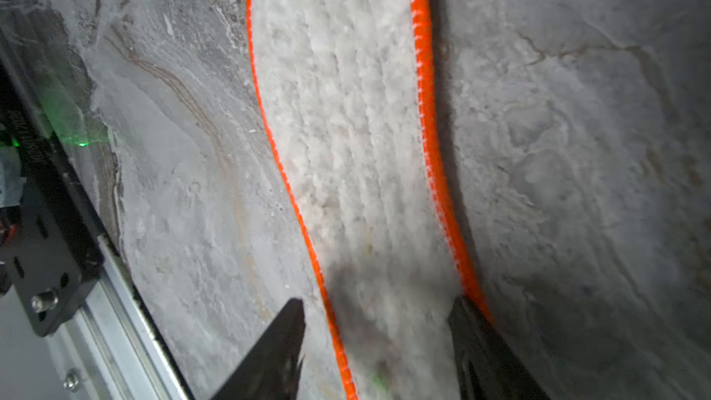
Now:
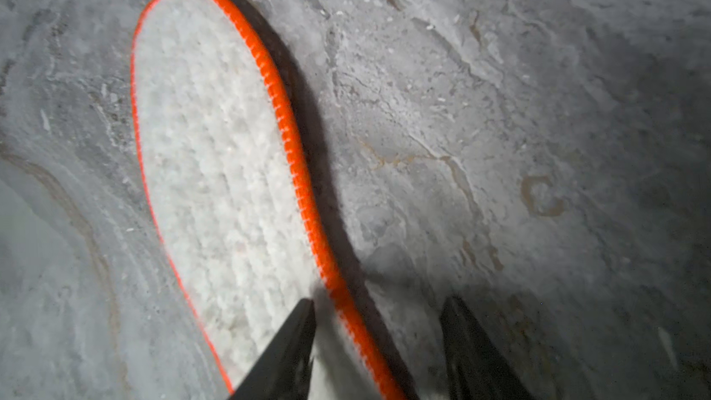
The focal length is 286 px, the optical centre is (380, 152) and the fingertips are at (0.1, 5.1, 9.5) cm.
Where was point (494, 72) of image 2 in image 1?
out of view
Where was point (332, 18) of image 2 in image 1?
out of view
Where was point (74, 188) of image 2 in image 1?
[198, 91]
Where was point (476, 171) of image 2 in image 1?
[677, 63]
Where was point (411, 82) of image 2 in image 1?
out of view
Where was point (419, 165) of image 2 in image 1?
[593, 57]
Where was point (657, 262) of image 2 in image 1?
out of view
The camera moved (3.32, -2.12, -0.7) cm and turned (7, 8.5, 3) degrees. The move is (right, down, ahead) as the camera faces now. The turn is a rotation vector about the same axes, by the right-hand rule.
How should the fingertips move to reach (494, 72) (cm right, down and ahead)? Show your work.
In image 1: out of view, so can't triangulate
Depth ≈ 9.6 cm
Right of the camera ≈ 3.8 cm
Down from the camera ≈ -2.5 cm
From the fingertips = (right, down, depth) - fingertips = (3.8, -2.5, 9.6) - (0.1, 5.1, 9.5) = (3.7, -7.6, 0.1) cm
Between the fingers? no
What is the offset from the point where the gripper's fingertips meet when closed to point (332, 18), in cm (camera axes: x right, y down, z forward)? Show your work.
In image 1: out of view, so can't triangulate
Depth ≈ 10.7 cm
Right of the camera ≈ -1.8 cm
Down from the camera ≈ -4.7 cm
From the fingertips = (right, down, depth) - fingertips = (-1.8, -4.7, 10.7) - (0.1, 5.1, 9.5) = (-1.9, -9.8, 1.2) cm
Between the fingers? no
